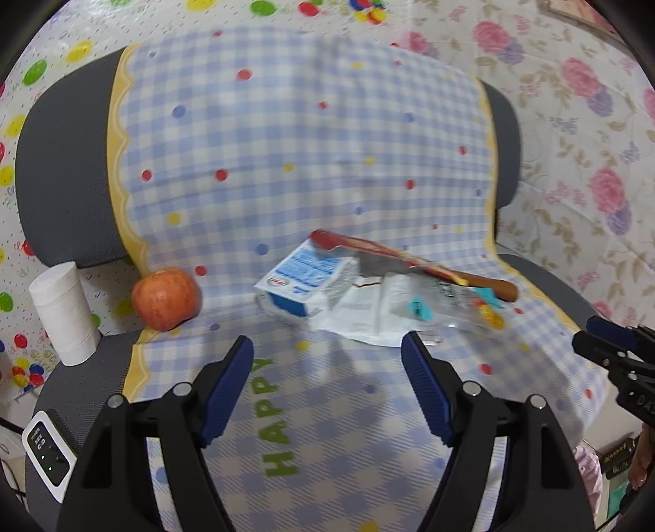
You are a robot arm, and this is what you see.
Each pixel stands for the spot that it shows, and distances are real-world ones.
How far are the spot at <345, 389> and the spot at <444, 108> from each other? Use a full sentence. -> The spot at <345, 389> and the spot at <444, 108> sit about 16.0 inches from each other.
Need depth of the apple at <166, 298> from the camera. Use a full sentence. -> The apple at <166, 298> lies at roughly 8.8 inches from the camera.
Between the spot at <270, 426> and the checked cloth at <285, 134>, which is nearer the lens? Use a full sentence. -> Of the checked cloth at <285, 134> and the spot at <270, 426>, nearest the camera position is the spot at <270, 426>.
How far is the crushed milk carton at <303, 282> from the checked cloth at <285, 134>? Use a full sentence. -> Measured in 3D, the distance from the crushed milk carton at <303, 282> to the checked cloth at <285, 134> is 6.2 inches.
